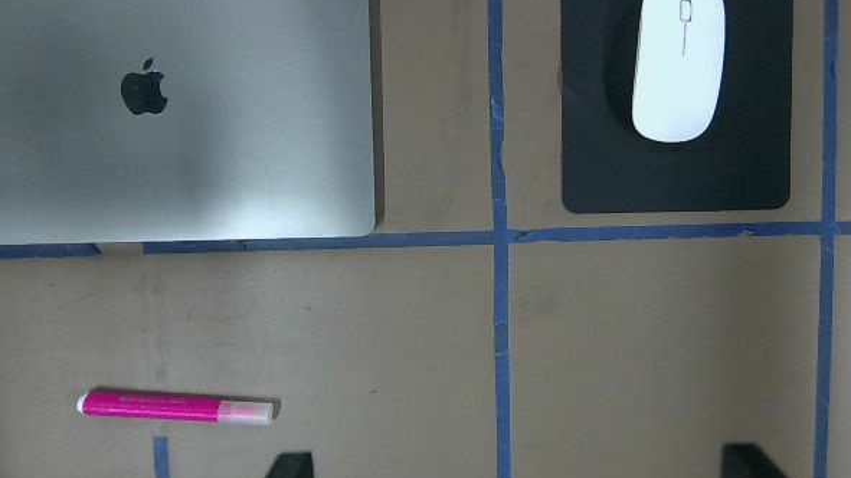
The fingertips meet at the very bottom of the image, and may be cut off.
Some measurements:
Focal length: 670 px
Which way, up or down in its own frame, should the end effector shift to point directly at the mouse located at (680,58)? up
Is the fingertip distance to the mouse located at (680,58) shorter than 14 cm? no
